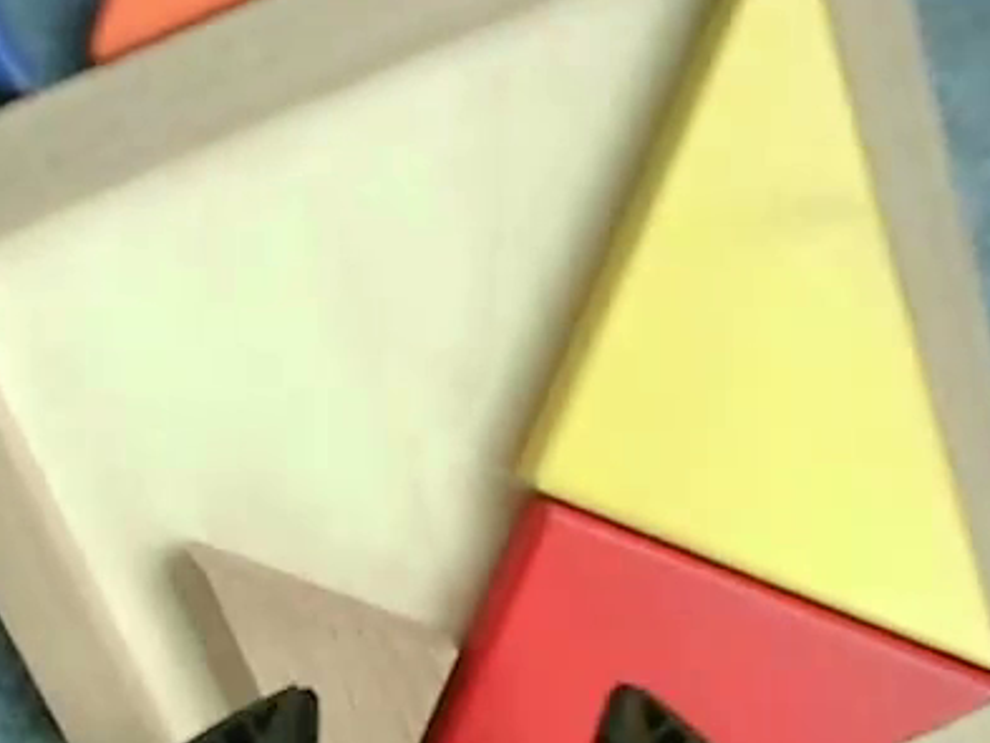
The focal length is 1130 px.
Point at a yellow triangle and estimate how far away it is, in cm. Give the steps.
Location: (739, 414)
Edges: (561, 373), (897, 283)
Apparent size = √((897 − 561)² + (373 − 283)²) = 348 px
True size ≈ 4.1 cm
Depth = focal length × true size / apparent size = 1130 × 4.1 / 348 = 13.3 cm
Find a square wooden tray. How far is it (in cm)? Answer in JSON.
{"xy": [235, 293], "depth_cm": 13.2}
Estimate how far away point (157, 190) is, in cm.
12.9
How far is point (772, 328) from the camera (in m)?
0.133
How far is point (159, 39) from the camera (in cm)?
12.0
